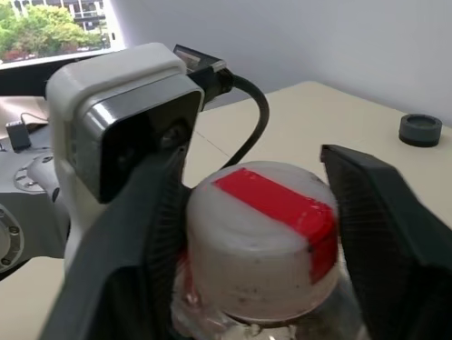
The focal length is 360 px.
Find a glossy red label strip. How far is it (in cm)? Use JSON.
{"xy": [309, 216], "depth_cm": 8.1}
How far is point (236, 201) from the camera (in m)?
0.09
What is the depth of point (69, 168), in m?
0.12
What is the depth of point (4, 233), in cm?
18.3
